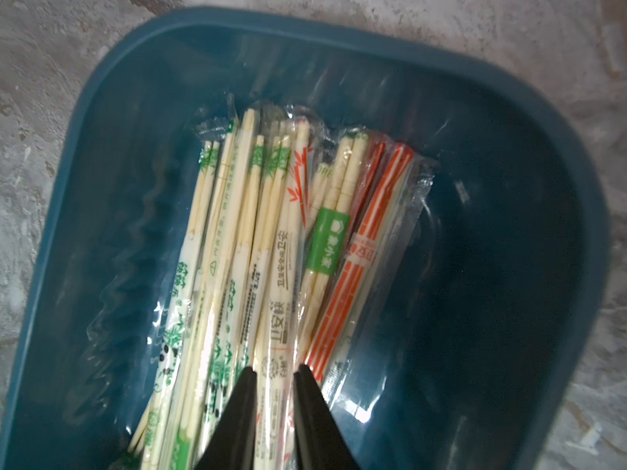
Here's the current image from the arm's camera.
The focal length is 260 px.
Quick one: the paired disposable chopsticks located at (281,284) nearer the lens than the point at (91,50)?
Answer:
yep
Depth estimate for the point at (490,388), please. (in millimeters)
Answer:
About 90 millimeters from the camera.
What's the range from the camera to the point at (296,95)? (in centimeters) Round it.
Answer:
I'd estimate 11 centimeters.
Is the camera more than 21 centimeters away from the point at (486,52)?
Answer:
nope
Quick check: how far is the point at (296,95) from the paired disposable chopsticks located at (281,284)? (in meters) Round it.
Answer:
roughly 0.08 meters
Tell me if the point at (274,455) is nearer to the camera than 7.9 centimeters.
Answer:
nope
